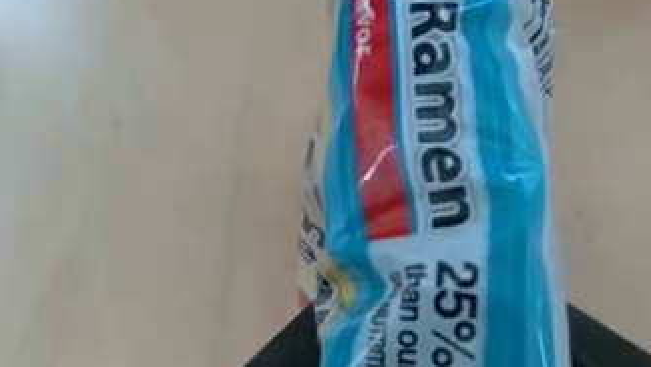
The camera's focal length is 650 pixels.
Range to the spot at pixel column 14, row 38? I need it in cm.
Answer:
25.2 centimeters
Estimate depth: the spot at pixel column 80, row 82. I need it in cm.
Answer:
23.5 centimeters
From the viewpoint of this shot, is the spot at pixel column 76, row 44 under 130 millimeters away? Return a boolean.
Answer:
false
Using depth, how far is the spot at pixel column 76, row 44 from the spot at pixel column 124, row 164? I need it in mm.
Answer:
59 millimeters
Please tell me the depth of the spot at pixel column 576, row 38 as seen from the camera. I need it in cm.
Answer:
20.0 centimeters
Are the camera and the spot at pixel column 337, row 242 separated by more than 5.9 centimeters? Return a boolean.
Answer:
true
